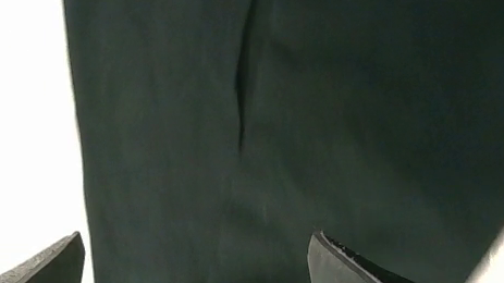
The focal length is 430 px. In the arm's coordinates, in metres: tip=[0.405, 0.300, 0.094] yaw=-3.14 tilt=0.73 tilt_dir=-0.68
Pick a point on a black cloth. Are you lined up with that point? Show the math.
Black cloth: at (285, 82)
Where the gripper would land if it went straight down: (290, 171)
Gap right in the image ≈ -0.005 m
Gap up in the image ≈ 0.043 m
Image right, in the arm's axes = (cos(yaw), sin(yaw)) = (cos(-3.14), sin(-3.14)) = (-1.000, -0.002)
Image up, in the arm's axes = (-sin(yaw), cos(yaw)) = (0.002, -1.000)
Move = gap right × image right + gap up × image up = -0.005 × (-1.000, -0.002) + 0.043 × (0.002, -1.000) = (0.005, -0.043) m
New position = tip + move = (0.405, 0.300) + (0.005, -0.043) = (0.410, 0.257) m
Distance to move = √(0.005² + (-0.043)²) = 0.043 m
Lined up (within 0.02 m)? 0.043 ≥ 0.02, so no
